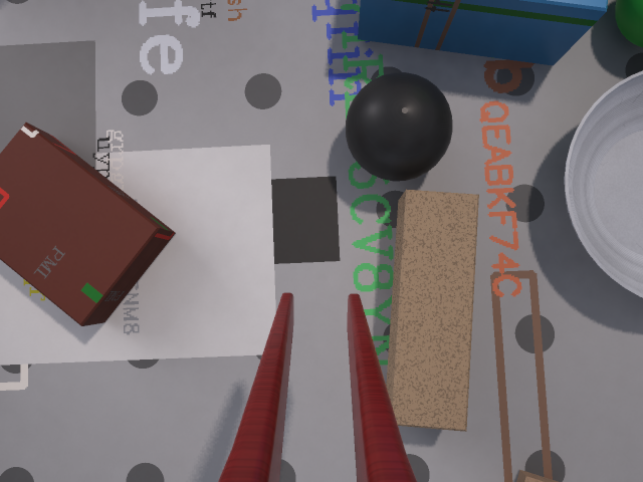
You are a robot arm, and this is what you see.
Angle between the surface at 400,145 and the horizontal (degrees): 35
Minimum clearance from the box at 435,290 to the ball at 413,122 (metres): 0.005
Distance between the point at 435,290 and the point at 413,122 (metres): 0.063
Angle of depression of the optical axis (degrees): 85
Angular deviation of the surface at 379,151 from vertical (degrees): 41
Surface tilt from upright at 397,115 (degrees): 81
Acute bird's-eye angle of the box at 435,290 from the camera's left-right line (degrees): 86
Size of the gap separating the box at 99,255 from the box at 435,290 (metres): 0.097
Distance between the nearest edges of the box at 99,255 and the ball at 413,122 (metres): 0.083
